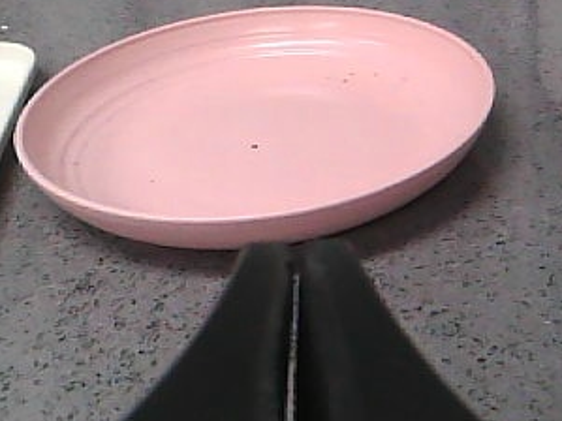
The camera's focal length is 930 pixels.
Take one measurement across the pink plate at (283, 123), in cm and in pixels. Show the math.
True size ≈ 18.7 cm
Opposite edges: (18, 153), (491, 101)
Size in the image = √((491 - 18)² + (153 - 101)²) = 476 px
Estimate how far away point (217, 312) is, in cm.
9.6
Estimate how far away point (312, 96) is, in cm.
43.2
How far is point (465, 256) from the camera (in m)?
0.32
